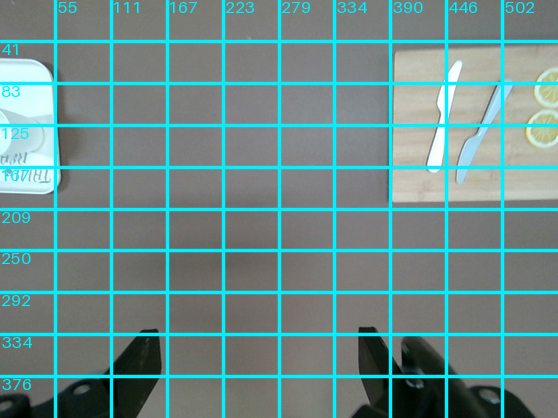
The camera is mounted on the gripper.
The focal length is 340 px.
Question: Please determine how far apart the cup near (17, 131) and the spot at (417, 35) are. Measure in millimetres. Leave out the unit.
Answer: 634

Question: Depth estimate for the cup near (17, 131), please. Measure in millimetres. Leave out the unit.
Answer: 504

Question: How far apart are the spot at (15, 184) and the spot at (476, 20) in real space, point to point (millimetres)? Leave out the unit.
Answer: 812

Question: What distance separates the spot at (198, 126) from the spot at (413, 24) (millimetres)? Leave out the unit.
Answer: 380

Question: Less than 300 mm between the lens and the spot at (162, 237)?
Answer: no

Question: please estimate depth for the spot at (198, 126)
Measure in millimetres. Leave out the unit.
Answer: 561

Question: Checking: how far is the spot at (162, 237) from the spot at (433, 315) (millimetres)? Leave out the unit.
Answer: 502

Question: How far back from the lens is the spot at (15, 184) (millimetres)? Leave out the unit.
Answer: 582

